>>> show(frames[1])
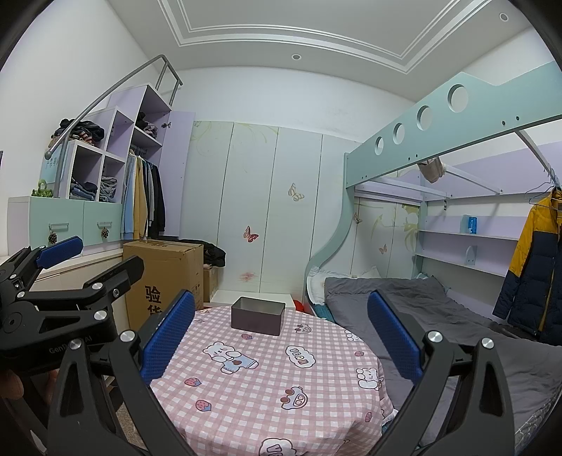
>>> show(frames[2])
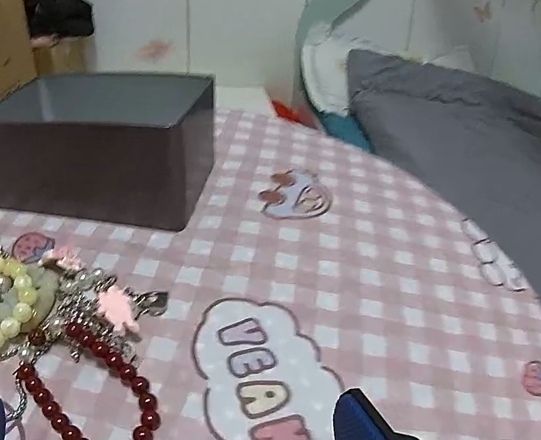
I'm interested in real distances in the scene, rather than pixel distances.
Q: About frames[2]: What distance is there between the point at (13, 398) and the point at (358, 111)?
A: Roughly 1.086 m in a straight line.
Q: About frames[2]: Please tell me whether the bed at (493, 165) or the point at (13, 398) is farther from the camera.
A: The bed at (493, 165) is deeper.
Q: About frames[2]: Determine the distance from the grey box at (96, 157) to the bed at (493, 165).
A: About 0.918 m, straight-line.
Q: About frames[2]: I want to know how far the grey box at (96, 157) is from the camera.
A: The grey box at (96, 157) sits about 0.211 m away.
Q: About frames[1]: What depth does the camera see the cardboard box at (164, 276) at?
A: Around 1.033 m.
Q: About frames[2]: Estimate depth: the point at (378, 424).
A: I'd say 0.090 m.
